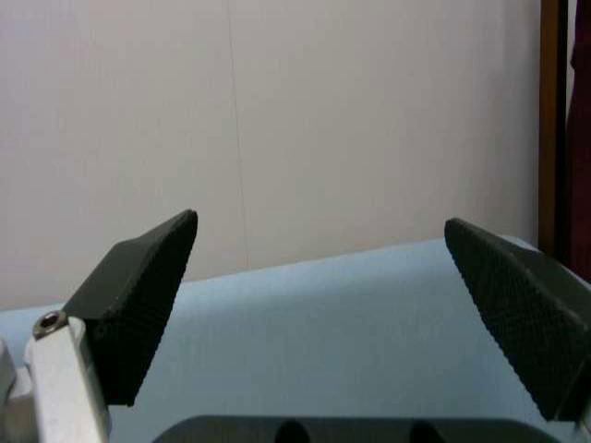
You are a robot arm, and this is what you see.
Q1. Depth of the spot at (276, 253) from the viewer?
A: 43.6 inches
B: 28.5 inches
A1. B

Q2. What's the camera's distance to the spot at (513, 139)?
A: 9.2 inches
B: 4.9 inches
C: 17.1 inches
D: 31.9 inches
A2. D

Q3. Which has the lower depth value, the spot at (345, 149) or the spot at (270, 278)?
A: the spot at (345, 149)
B: the spot at (270, 278)
A3. B

Q4. How far does the spot at (153, 123) lie from the point of view of this shot?
A: 25.2 inches
B: 13.2 inches
C: 6.9 inches
D: 48.4 inches
A4. A

